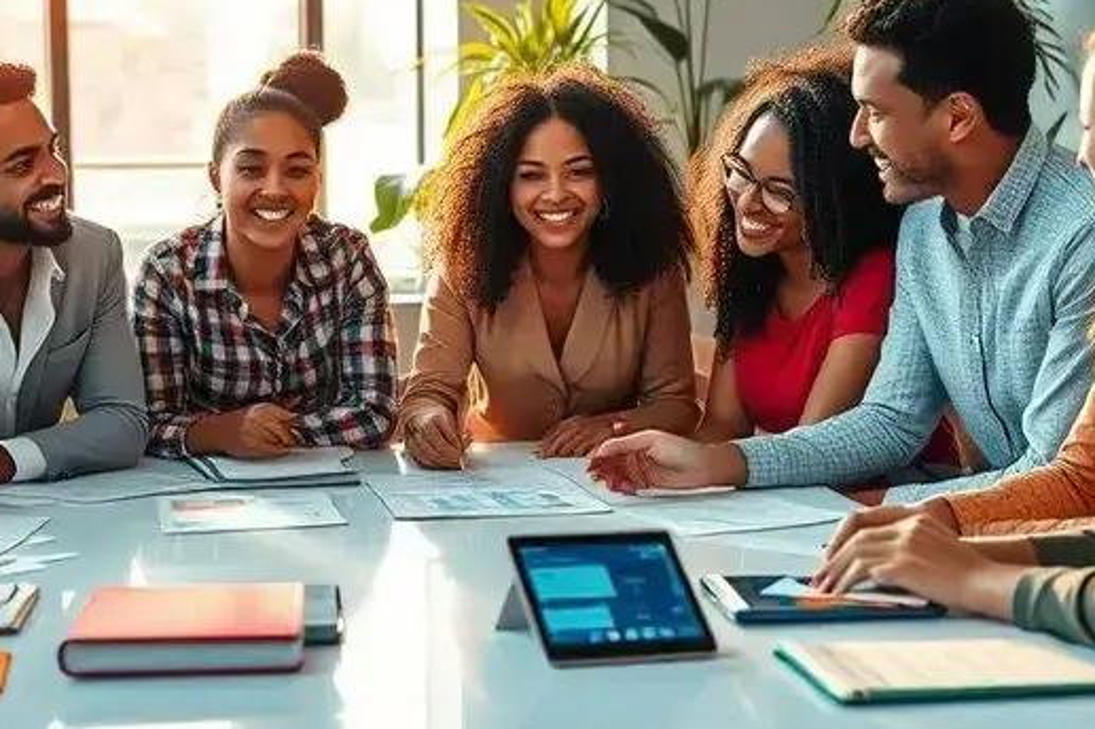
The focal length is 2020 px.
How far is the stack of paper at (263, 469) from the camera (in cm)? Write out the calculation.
Opposite edges: (187, 463), (353, 456)
Real size ≈ 24.0 cm
Size in pixels = √((353 − 187)² + (463 − 456)²) = 166 px
Depth = focal length × real size ÷ size in pixels = 2020 × 24.0 ÷ 166 = 292.0 cm
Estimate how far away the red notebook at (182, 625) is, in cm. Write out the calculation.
Opposite edges: (65, 632), (306, 626)
Real size ≈ 21.6 cm
Size in pixels = √((306 − 65)² + (632 − 626)²) = 241 px
Depth = focal length × real size ÷ size in pixels = 2020 × 21.6 ÷ 241 = 181.0 cm
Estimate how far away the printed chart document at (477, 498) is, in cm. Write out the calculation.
Opposite edges: (382, 504), (599, 499)
Real size ≈ 28.9 cm
Size in pixels = √((599 − 382)² + (504 − 499)²) = 217 px
Depth = focal length × real size ÷ size in pixels = 2020 × 28.9 ÷ 217 = 269.0 cm
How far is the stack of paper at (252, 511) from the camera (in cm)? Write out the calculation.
Opposite edges: (157, 515), (339, 510)
Real size ≈ 23.4 cm
Size in pixels = √((339 − 157)² + (515 − 510)²) = 182 px
Depth = focal length × real size ÷ size in pixels = 2020 × 23.4 ÷ 182 = 259.7 cm
